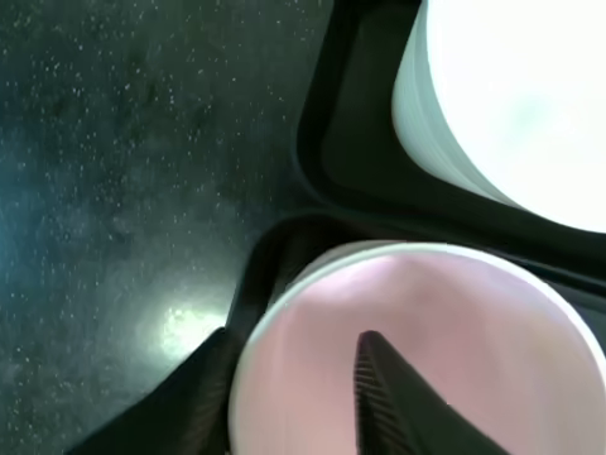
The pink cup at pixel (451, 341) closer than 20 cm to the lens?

Yes

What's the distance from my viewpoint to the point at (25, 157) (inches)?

6.5 in

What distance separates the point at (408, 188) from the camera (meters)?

0.170 m

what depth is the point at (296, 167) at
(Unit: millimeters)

168 mm

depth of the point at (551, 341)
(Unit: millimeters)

89 mm

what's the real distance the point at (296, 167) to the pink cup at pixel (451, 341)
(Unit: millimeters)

88 mm

